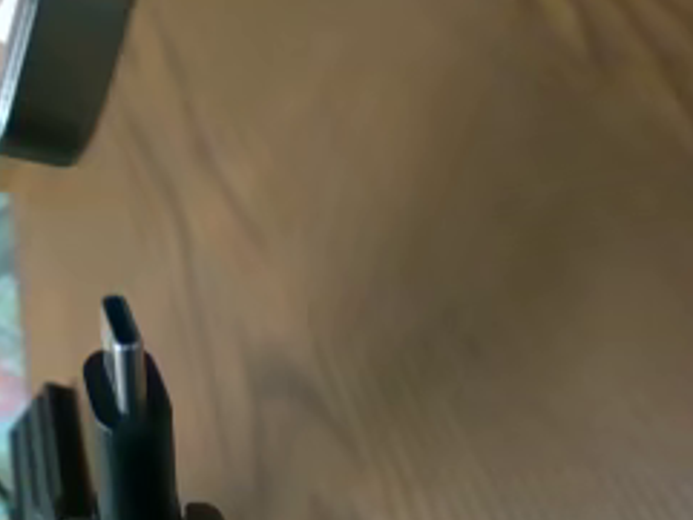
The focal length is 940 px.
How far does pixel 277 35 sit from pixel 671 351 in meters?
0.356

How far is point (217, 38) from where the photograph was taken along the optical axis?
67.7 centimetres

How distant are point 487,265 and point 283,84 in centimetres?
22.6

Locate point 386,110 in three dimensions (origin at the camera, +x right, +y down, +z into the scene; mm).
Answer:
(18, -77, 499)

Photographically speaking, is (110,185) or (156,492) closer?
(156,492)

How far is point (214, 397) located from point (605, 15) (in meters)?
0.273

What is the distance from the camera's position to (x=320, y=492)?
43.6 cm

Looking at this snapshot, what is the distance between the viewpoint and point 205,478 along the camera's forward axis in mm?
502

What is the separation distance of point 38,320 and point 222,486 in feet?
1.071

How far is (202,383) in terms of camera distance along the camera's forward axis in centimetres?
53.5

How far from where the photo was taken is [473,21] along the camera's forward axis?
0.474 metres

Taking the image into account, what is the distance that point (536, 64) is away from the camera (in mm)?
433

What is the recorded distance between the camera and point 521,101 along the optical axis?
43.1 cm

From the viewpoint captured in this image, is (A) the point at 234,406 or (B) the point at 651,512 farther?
(A) the point at 234,406

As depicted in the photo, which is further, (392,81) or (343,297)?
(392,81)

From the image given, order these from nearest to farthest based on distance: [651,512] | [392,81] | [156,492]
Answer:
[156,492]
[651,512]
[392,81]

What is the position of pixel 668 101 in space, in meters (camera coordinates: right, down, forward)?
(0.114, -0.058, 0.378)

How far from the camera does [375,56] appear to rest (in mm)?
525

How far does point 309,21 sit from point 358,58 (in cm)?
6.9

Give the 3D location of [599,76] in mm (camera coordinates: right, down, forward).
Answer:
(97, -74, 406)

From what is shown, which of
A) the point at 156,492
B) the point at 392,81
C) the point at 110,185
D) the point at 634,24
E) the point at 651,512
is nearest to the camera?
the point at 156,492

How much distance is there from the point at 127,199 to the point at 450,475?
0.394 meters

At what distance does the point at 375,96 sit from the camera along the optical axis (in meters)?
0.512
